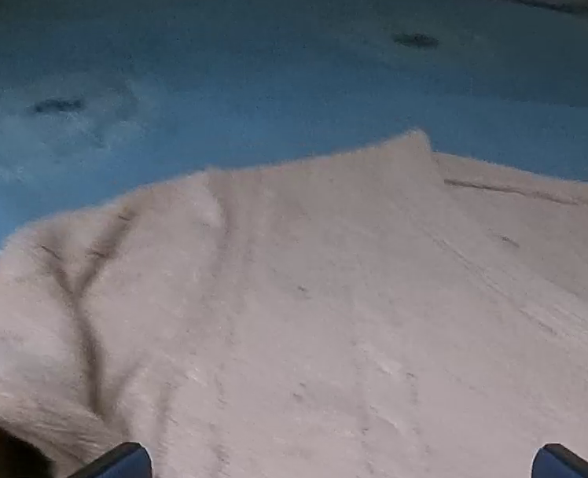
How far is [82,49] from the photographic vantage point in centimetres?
52.5

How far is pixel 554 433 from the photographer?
0.194 m

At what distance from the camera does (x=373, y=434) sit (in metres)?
0.196

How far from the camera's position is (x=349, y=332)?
0.236 m

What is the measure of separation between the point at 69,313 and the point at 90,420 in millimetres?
59

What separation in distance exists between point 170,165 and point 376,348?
0.180 metres

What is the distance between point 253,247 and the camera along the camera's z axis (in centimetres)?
27.4

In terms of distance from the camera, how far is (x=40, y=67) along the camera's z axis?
49.0cm

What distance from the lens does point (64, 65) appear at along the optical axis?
0.490 metres

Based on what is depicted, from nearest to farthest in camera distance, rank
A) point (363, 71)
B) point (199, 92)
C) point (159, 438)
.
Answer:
point (159, 438), point (199, 92), point (363, 71)

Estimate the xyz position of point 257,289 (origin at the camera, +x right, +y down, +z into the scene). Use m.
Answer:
(-0.016, 0.022, 0.253)

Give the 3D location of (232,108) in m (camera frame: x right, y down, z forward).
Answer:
(-0.044, -0.093, 0.411)

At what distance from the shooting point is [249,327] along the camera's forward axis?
23.6cm

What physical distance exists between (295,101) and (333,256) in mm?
186

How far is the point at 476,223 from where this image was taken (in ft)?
0.980

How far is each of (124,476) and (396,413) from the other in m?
0.112

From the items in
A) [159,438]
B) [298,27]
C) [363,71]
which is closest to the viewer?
[159,438]

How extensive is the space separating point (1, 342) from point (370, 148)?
229 mm

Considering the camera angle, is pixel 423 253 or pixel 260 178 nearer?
pixel 423 253

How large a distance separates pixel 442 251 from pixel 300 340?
0.295 ft

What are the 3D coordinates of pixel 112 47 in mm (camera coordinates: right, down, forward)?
(-175, -185, 526)

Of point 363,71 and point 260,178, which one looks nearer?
point 260,178

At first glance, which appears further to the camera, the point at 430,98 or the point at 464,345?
the point at 430,98
